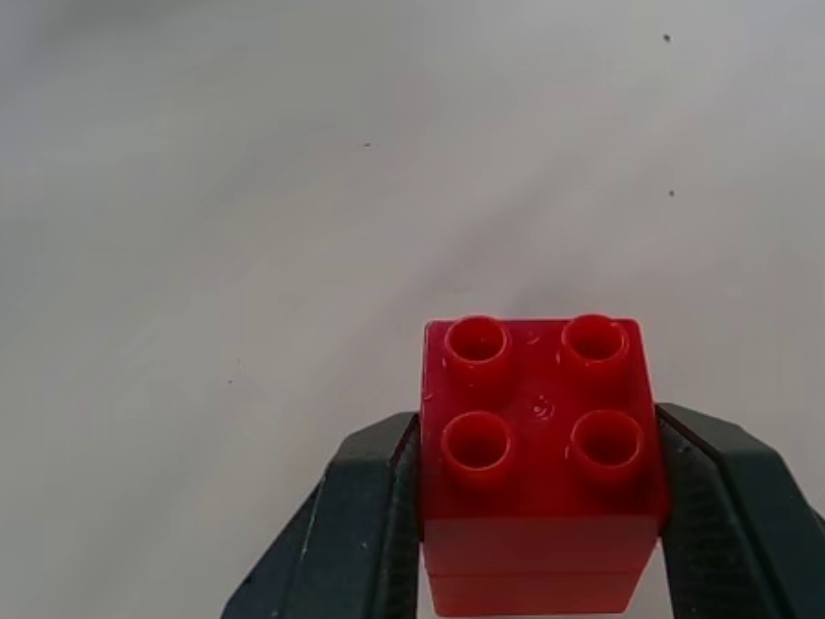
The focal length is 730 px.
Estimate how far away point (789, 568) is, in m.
0.062
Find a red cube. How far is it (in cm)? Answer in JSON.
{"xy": [535, 458], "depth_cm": 8.7}
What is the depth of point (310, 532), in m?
0.068
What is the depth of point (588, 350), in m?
0.096
